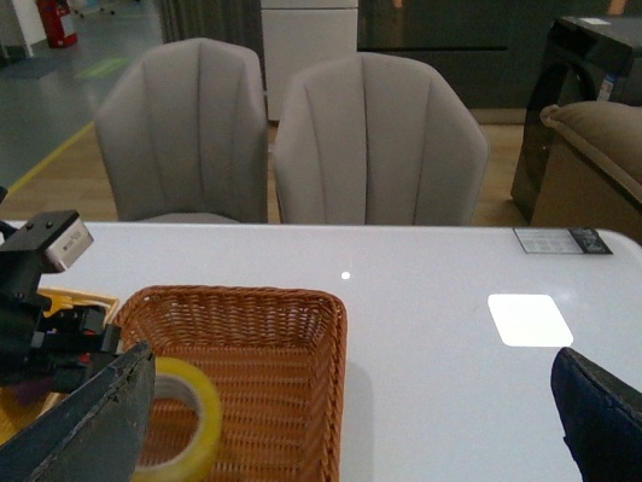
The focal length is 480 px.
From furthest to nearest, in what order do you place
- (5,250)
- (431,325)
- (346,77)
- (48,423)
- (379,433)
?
(346,77)
(431,325)
(379,433)
(5,250)
(48,423)

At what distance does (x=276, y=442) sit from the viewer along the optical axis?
43.8 cm

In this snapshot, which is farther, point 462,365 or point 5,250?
point 462,365

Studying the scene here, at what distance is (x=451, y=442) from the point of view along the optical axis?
46.1 centimetres

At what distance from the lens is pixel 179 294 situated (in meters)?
0.53

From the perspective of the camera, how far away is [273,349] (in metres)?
0.53

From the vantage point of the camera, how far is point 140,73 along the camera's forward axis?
1.11m

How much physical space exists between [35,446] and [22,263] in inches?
11.18

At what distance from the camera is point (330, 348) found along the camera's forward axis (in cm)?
47.7

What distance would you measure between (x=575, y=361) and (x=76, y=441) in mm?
88

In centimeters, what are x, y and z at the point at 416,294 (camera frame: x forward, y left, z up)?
(65.8, -13.1, -7.3)

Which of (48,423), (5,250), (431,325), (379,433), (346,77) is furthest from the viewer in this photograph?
(346,77)

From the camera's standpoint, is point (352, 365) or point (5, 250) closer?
point (5, 250)

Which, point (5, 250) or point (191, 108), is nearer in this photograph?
point (5, 250)

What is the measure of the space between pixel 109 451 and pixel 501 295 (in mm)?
659

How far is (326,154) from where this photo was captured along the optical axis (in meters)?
1.01

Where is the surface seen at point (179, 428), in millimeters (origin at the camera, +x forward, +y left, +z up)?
(447, 134, -177)

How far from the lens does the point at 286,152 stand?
94.6 cm

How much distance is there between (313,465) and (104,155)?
99.2 centimetres

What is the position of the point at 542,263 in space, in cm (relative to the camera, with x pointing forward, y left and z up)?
(73.5, -33.8, -3.5)

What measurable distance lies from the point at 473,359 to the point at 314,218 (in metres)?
0.55

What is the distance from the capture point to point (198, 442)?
37.4cm

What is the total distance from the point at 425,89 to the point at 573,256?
455 mm
